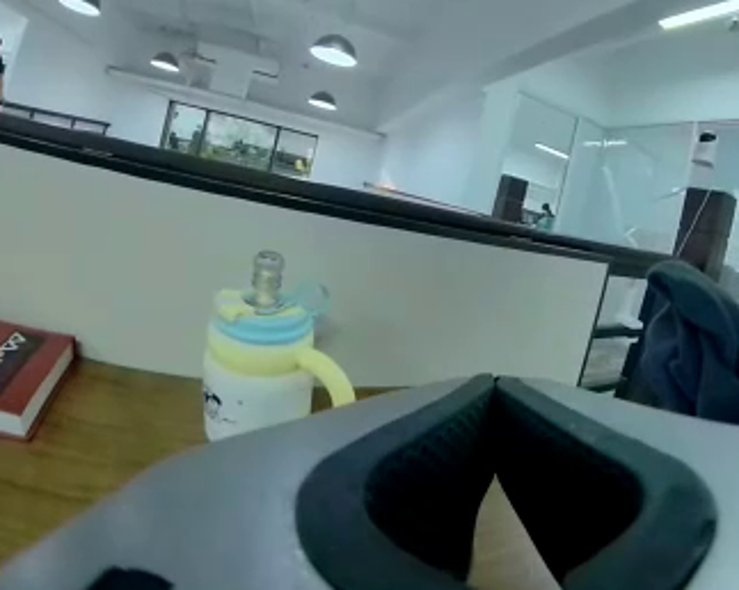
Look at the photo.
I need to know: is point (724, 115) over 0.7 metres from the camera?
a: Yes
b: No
a
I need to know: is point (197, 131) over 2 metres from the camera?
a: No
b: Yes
b
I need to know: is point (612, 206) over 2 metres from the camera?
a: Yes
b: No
a
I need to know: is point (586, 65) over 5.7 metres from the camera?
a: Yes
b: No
b
